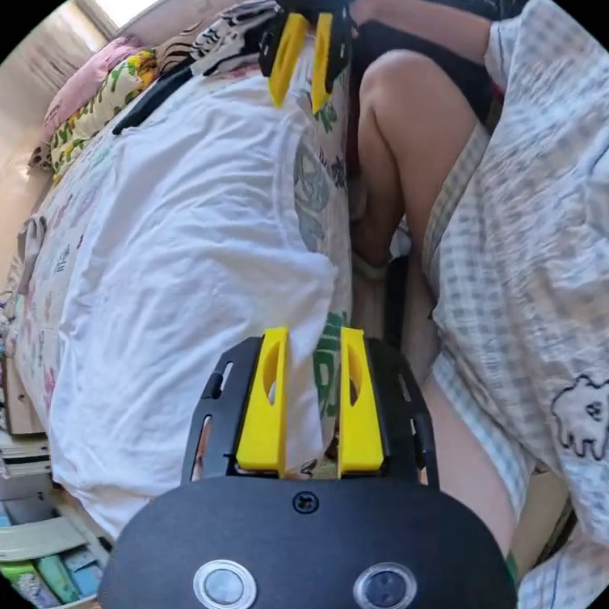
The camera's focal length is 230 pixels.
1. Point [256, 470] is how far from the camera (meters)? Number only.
0.06
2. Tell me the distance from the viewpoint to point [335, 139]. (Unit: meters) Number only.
0.31
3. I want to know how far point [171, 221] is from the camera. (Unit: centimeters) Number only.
18
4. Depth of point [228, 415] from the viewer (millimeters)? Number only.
72
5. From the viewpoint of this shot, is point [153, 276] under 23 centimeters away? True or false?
true
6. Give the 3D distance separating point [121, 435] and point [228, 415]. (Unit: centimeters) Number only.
15
